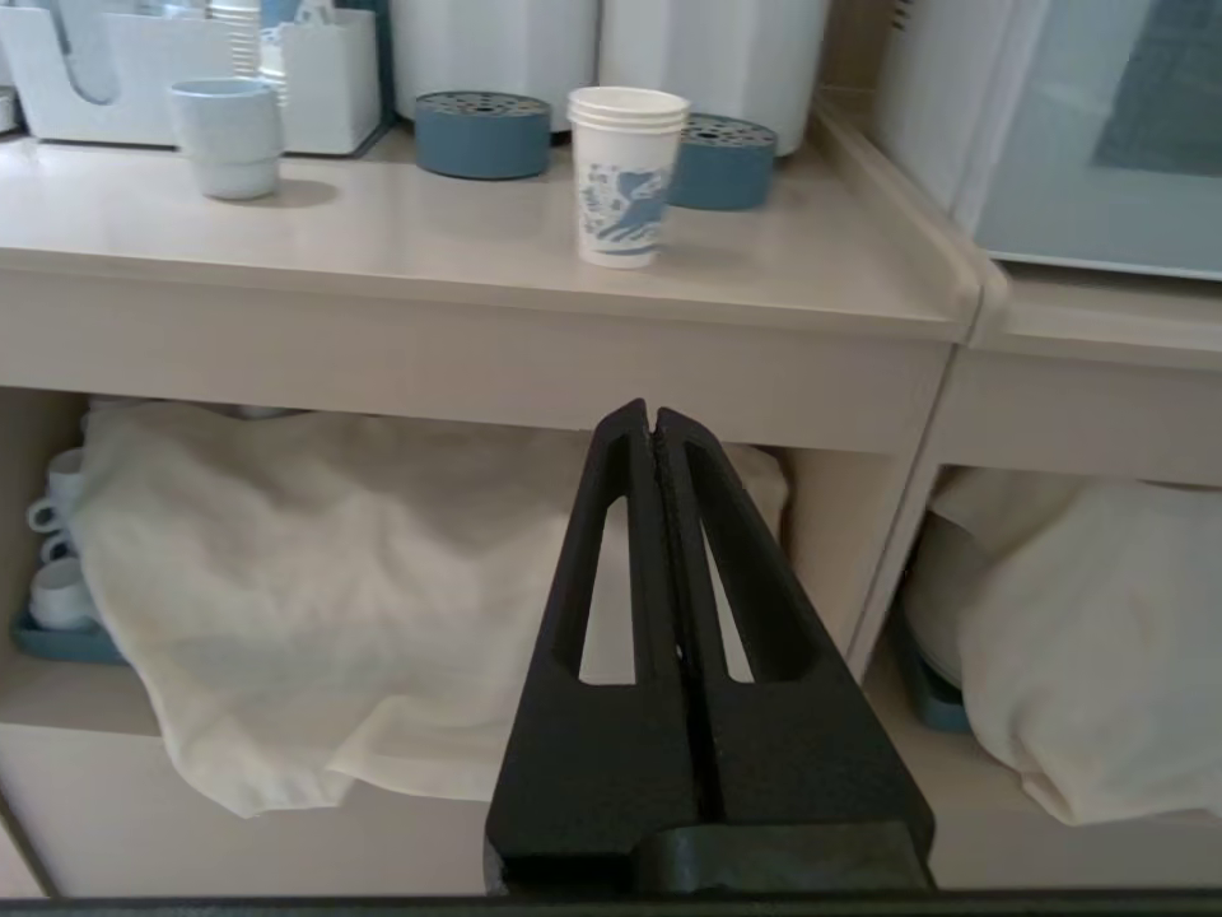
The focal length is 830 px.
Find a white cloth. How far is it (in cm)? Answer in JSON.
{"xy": [321, 545], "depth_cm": 79.2}
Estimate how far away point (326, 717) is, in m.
0.821
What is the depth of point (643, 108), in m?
0.524
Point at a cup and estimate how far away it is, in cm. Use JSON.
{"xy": [225, 110], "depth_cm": 57.8}
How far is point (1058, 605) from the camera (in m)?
0.755
